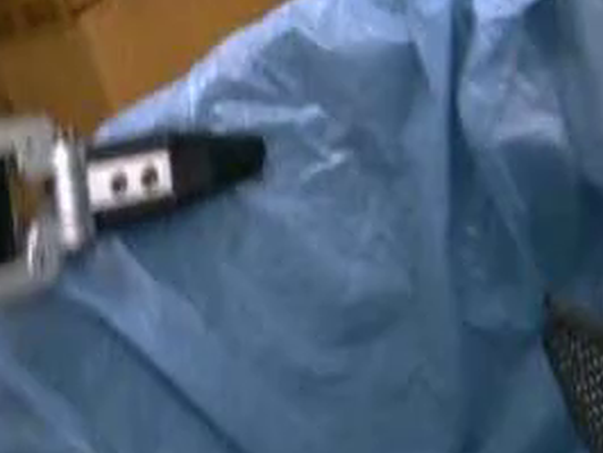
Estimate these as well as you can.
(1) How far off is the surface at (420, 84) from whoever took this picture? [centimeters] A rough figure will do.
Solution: 24 centimeters, roughly.
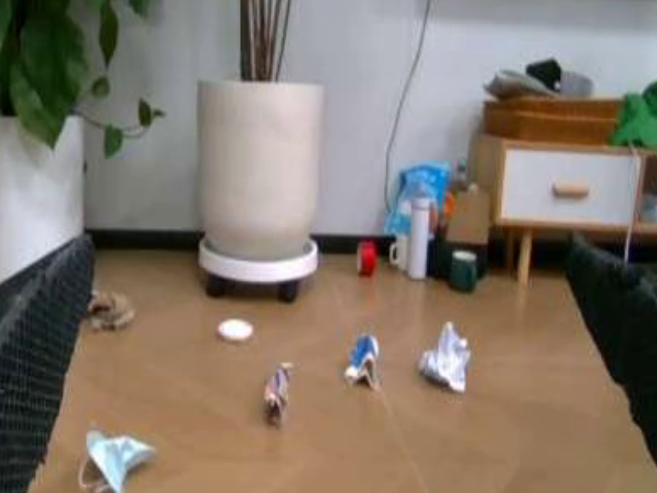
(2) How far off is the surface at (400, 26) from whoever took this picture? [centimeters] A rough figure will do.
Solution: 215 centimeters, roughly.
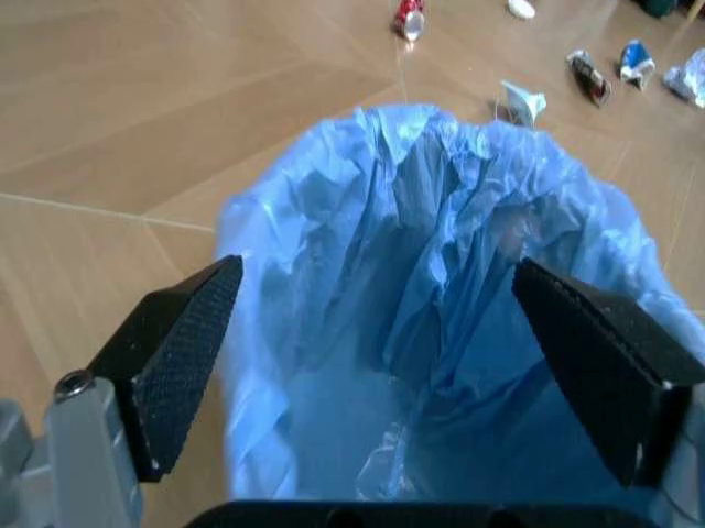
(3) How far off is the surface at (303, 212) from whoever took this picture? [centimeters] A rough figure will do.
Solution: 20 centimeters, roughly.
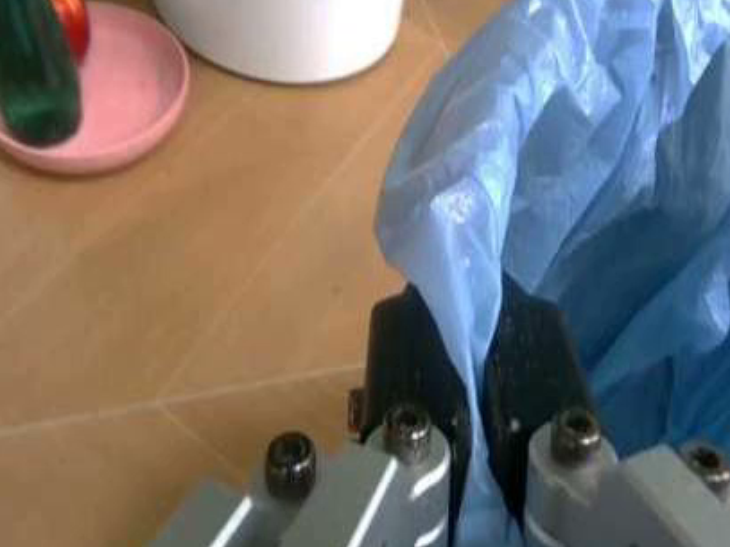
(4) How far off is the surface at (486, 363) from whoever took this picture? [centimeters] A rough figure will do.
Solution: 11 centimeters, roughly.
